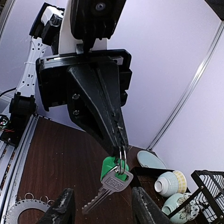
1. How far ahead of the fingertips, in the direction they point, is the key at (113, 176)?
Estimated 19 mm.
